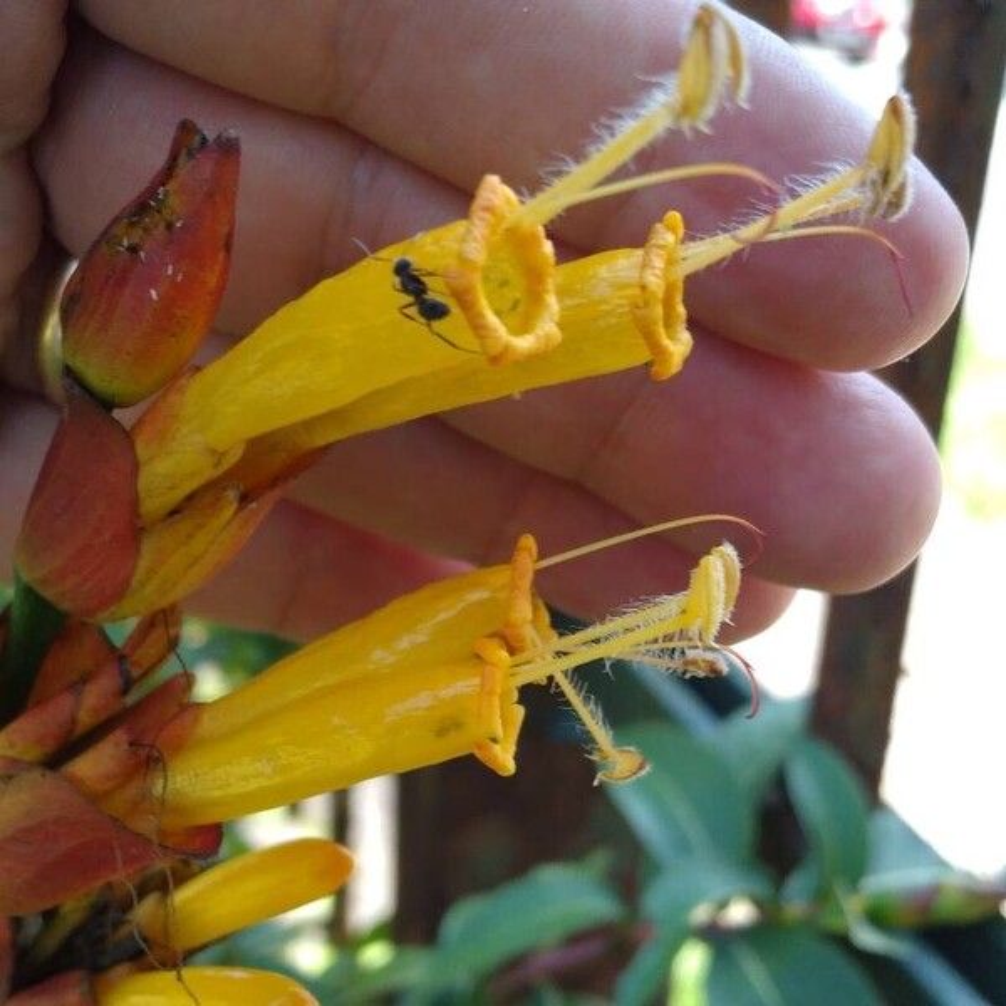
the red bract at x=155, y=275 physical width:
0.4 in
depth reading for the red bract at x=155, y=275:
6.6 in
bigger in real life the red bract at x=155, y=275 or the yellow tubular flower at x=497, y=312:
the yellow tubular flower
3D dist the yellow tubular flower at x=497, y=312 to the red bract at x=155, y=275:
1.1 in
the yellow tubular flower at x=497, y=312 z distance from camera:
6.4 in
